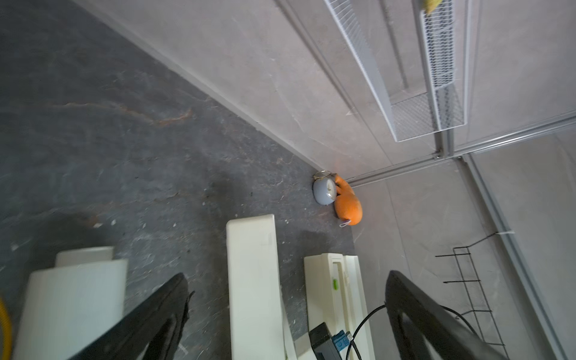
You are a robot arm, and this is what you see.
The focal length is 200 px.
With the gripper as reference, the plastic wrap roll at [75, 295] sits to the left.
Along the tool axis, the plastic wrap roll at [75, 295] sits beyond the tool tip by 4.3cm.
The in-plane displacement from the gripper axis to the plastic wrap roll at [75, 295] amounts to 17.5cm to the left and 7.2cm down.
